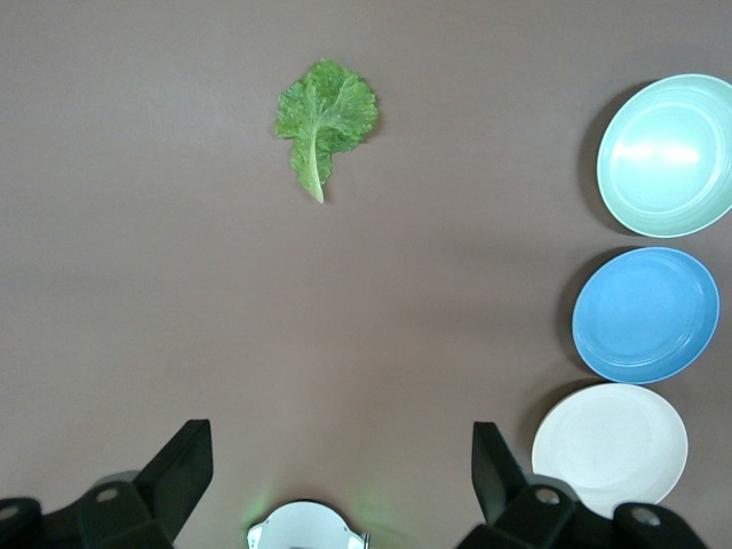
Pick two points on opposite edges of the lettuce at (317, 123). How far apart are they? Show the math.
Actual size ≈ 13.9 cm
Opposite edges: (290, 164), (353, 72)
Apparent size = √((353 - 290)² + (164 - 72)²) = 112 px
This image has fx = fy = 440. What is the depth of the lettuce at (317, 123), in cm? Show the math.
Distance = focal length × actual size / apparent size = 440 × 13.9 / 112 = 54.6 cm
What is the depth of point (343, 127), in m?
0.566
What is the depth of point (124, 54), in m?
0.555
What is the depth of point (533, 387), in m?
0.656
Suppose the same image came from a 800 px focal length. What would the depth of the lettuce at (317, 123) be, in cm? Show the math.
Distance = focal length × actual size / apparent size = 800 × 13.9 / 112 = 99.3 cm
